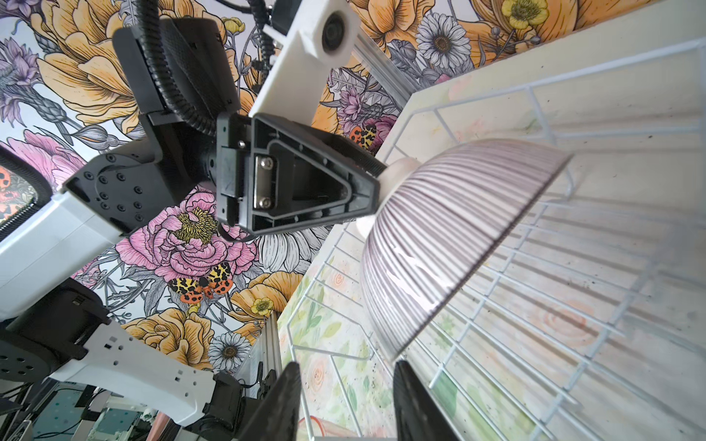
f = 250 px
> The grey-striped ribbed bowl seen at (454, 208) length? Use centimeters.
About 7.6 cm.
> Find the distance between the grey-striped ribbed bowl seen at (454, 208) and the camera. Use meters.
Depth: 0.075 m.
